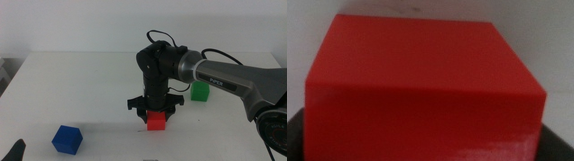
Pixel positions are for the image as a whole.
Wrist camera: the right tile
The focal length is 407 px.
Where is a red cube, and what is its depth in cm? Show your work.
Pixel: (423, 91)
Opposite edges: (305, 102), (544, 102)
Span in the image = 544 - 305 = 239 px
Physical span ≈ 4.9 cm
Distance = focal length × physical span / span in the image = 407 × 4.9 / 239 = 8.3 cm
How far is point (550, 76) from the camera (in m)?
0.13
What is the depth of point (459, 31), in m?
0.12
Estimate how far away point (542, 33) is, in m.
0.13
